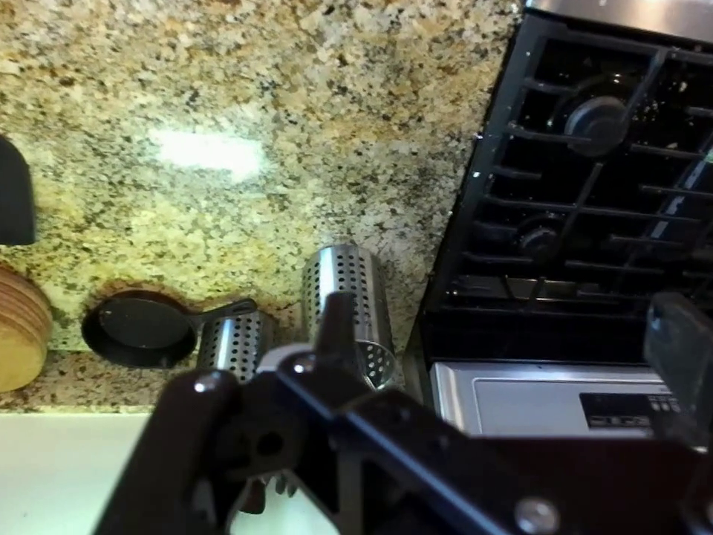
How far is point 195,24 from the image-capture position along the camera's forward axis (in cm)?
58.5

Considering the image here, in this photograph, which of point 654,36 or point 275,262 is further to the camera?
point 275,262

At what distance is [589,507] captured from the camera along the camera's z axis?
78 millimetres

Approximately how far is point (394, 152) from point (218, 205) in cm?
24.2

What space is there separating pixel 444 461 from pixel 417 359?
0.801 metres

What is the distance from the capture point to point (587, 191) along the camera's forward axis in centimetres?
73.6

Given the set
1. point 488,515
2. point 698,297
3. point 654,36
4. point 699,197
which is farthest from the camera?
point 698,297

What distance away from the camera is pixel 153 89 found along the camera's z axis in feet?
2.066

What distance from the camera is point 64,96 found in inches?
24.85

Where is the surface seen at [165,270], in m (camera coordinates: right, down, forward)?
(-0.269, 0.004, 0.803)

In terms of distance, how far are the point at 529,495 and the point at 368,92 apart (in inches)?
24.54

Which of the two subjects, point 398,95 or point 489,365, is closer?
point 398,95

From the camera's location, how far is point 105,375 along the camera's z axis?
88.4 cm

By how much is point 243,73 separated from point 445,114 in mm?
242

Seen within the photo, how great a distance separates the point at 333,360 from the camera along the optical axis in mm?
121

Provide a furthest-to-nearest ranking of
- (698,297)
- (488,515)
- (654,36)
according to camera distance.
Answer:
(698,297)
(654,36)
(488,515)

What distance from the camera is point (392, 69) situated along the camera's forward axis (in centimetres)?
63.0

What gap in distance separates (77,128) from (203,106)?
14.6 centimetres

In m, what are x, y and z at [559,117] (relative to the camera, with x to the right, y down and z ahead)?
(0.257, -0.189, 0.669)

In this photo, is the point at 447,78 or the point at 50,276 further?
the point at 50,276

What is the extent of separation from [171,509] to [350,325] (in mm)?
68

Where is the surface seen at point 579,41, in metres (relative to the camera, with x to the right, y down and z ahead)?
(0.252, -0.254, 0.595)

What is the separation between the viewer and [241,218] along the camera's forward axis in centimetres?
75.5
